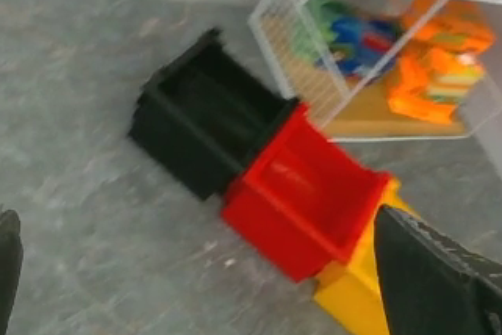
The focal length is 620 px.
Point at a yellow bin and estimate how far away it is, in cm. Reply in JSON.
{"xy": [346, 293], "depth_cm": 56.3}
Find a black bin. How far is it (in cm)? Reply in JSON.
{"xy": [197, 136], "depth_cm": 54.7}
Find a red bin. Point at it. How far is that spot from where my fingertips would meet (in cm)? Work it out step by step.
Where the fingertips would meet: pixel (195, 227), depth ≈ 14.9 cm
Red bin: pixel (297, 193), depth ≈ 66.7 cm
Forward = object depth - fingertip depth = 66.7 - 14.9 = 51.8 cm
Right of the fingertips ≈ 10.3 cm
Down from the fingertips ≈ 3.1 cm
Distance = √(forward² + right² + down²) = √(51.8² + 10.3² + 3.1²) = 52.9 cm
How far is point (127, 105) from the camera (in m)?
0.632
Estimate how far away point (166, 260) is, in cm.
55.2
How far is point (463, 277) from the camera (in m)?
0.099
